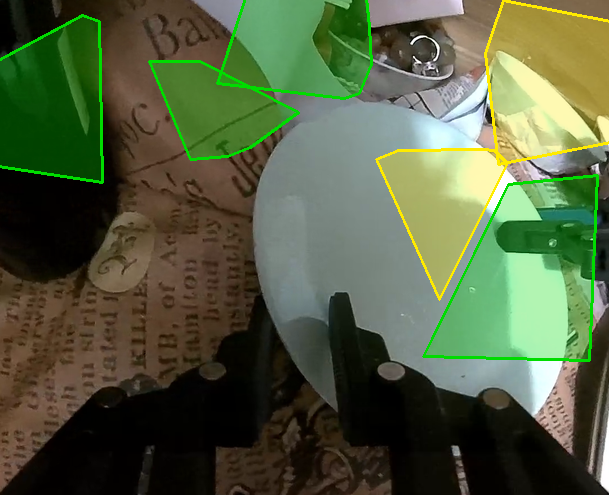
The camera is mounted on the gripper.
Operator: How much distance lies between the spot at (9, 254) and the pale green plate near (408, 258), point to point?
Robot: 17.4cm
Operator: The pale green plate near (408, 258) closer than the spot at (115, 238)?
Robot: No
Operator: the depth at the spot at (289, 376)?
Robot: 12.1cm
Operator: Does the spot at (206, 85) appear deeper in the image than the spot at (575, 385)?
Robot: No
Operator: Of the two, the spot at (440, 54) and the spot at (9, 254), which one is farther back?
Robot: The spot at (440, 54)
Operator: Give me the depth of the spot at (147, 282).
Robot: 12.4cm
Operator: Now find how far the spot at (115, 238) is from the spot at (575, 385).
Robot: 26.1cm
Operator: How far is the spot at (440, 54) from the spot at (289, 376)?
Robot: 22.5cm
